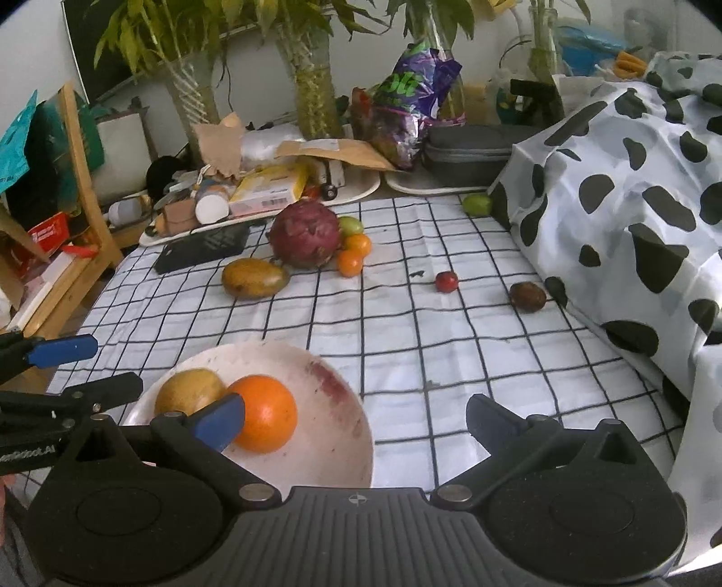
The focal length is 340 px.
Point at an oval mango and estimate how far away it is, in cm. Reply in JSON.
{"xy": [253, 278], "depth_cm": 33.3}
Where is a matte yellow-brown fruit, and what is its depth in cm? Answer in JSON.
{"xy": [187, 390], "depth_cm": 20.5}
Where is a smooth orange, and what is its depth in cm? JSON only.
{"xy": [264, 413], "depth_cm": 19.5}
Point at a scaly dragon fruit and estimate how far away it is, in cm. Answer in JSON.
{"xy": [304, 232], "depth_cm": 33.1}
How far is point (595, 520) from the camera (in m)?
0.040
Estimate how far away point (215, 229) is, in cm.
47.1
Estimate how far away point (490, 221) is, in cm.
39.1
